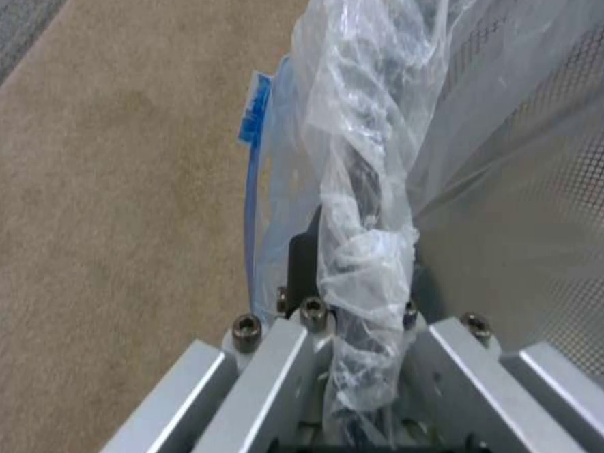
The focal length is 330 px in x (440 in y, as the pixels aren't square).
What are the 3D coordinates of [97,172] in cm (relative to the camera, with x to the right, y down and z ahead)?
(-29.7, -5.9, 48.2)

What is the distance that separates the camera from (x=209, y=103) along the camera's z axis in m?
0.553

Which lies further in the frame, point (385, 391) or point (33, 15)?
point (33, 15)

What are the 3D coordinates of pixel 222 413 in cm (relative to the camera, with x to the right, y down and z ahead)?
(-1.6, 2.9, 6.8)

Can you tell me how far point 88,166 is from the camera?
48.2 cm

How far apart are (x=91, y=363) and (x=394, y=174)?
426 millimetres

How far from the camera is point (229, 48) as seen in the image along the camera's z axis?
0.602 m

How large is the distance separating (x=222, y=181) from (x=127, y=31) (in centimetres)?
28.5

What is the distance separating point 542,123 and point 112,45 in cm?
62.2

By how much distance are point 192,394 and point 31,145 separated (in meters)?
0.561

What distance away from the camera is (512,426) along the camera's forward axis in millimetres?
63

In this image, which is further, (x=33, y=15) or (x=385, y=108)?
(x=33, y=15)

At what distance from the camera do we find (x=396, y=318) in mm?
95

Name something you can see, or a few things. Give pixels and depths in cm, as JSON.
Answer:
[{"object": "thin white plastic bag", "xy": [367, 208], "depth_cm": 10.5}]

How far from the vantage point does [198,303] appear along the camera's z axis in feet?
1.443

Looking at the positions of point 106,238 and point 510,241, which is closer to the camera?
point 510,241

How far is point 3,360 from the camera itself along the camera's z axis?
38.3cm

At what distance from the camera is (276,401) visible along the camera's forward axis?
72 mm
